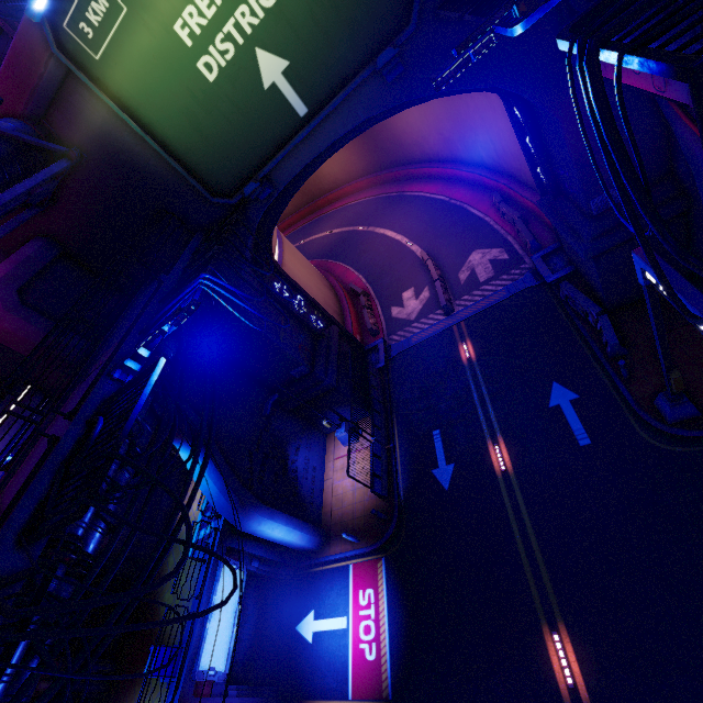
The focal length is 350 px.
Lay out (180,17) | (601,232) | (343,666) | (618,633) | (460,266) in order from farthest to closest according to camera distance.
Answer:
(460,266)
(343,666)
(601,232)
(618,633)
(180,17)

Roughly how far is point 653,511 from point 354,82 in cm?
1486

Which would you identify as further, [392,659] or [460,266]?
[460,266]

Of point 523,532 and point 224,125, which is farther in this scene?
point 523,532

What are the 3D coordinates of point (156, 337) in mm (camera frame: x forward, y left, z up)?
(7895, 4379, 308)

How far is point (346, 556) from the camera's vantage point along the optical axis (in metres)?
16.2

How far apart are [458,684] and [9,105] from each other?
71.3 ft

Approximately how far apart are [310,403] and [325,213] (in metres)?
36.2

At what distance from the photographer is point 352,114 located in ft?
33.4

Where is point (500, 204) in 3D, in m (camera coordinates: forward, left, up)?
(22.44, -9.50, 9.36)

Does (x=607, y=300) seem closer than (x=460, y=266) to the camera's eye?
Yes

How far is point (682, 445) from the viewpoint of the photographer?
11016mm

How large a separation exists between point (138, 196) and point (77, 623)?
38.7ft

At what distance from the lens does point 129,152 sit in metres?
10.9

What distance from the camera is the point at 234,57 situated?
879cm

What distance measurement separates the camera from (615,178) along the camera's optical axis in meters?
3.39

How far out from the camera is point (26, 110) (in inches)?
389

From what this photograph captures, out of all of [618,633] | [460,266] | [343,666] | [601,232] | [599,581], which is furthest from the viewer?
[460,266]

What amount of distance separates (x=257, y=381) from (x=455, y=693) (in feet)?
47.9

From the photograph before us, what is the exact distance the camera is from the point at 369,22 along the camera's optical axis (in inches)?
328

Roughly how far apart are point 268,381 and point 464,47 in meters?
16.8

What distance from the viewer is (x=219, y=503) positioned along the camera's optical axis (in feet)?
47.8

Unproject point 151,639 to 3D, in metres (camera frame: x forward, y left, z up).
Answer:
(14.70, 8.39, -12.06)
